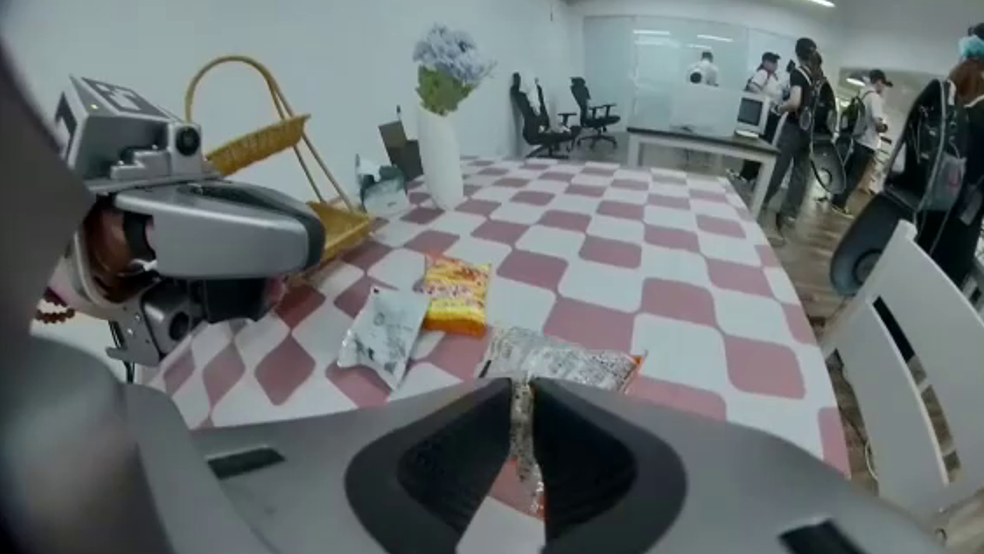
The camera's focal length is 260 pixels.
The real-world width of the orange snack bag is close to 6 centimeters.
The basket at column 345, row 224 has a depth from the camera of 41 centimeters.
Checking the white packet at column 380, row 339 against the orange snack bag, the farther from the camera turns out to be the orange snack bag.
